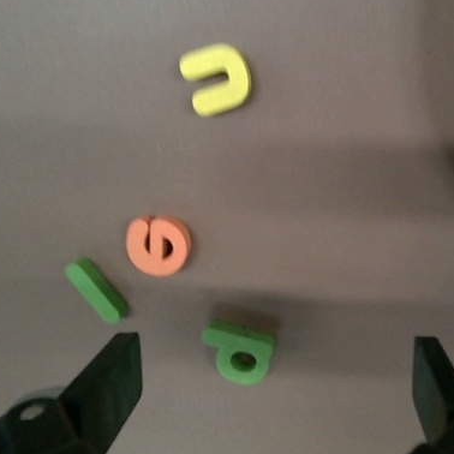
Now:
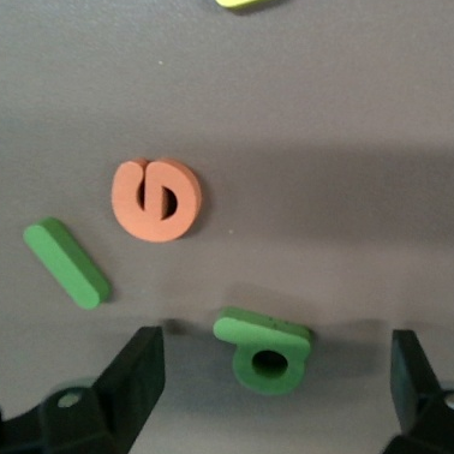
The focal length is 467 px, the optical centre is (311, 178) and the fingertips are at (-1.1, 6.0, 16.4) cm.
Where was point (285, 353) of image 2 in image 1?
[254, 354]
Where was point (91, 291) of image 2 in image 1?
[113, 310]
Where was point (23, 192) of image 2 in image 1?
[63, 239]
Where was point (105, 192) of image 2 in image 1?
[121, 240]
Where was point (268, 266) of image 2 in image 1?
[240, 290]
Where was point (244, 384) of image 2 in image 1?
[225, 377]
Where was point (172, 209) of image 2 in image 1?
[169, 252]
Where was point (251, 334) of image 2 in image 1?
[229, 340]
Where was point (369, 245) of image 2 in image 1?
[313, 273]
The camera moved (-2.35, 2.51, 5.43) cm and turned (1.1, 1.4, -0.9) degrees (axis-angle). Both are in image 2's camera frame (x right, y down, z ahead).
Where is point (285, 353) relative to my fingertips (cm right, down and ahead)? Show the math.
Match in image 1: (254, 354)
Lens distortion: small
Without the rotation = (254, 354) rotated by (-1.1, -1.4, 0.9) degrees = (239, 364)
Shift in x = 239 - 285 = -46 px
Pixels from centre = 239 - 311 = -72 px
Depth = (focal length * move right - pixels from centre * move ahead) / shift = (467 * (-2.35) - (-72) * 5.43) / (-46) = (-1097.45 - (-390.96)) / (-46) = -706.49 / (-46) = 15.4 cm
Right of the camera = (x - centre x) * depth / focal length = (285 - 311) * 15.4 / 467 = -0.9 cm
Down from the camera = (y - centre y) * depth / focal length = (353 - 178) * 15.4 / 467 = 5.8 cm
From the fingertips = (right, down, depth) - fingertips = (-0.9, 5.8, 15.4) - (-1.1, 6.0, 16.4) = (0.2, -0.2, -1.0) cm
If I closed now, would that point be between the fingertips? yes
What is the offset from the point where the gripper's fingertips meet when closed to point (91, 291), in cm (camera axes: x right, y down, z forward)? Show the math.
Match in image 1: (113, 310)
Lens distortion: small
Without the rotation = (113, 310) rotated by (-1.1, -1.4, 0.9) degrees = (96, 318)
Shift in y = 318 - 291 = 27 px
Pixels from centre = 318 - 178 = 140 px
Depth = (focal length * move down - pixels from centre * move ahead) / shift = (467 * 2.51 - 140 * 5.43) / 27 = (1172.17 - 760.2) / 27 = 411.97 / 27 = 15.3 cm
Right of the camera = (x - centre x) * depth / focal length = (91 - 311) * 15.3 / 467 = -7.2 cm
Down from the camera = (y - centre y) * depth / focal length = (291 - 178) * 15.3 / 467 = 3.7 cm
From the fingertips = (right, down, depth) - fingertips = (-7.2, 3.7, 15.3) - (-1.1, 6.0, 16.4) = (-6.1, -2.3, -1.1) cm
If I closed now, would that point be between the fingertips? no
